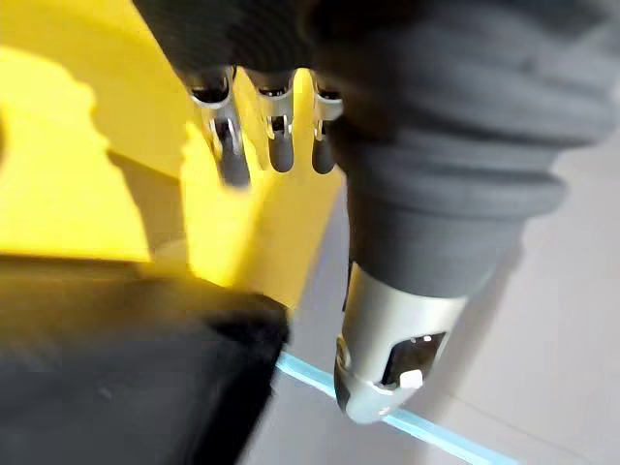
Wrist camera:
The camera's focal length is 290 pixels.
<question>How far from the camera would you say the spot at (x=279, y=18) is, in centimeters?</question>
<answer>7.5</answer>
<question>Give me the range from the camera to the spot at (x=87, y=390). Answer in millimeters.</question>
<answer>73</answer>
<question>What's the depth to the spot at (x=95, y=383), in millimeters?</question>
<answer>74</answer>
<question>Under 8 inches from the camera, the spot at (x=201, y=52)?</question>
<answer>Yes.</answer>
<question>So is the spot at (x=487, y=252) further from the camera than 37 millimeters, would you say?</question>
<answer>Yes.</answer>
